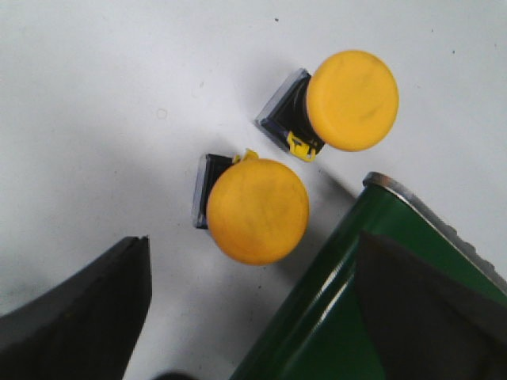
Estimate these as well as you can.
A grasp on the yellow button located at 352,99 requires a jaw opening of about 3.7 cm.
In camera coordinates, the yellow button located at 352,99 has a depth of 14.9 cm.
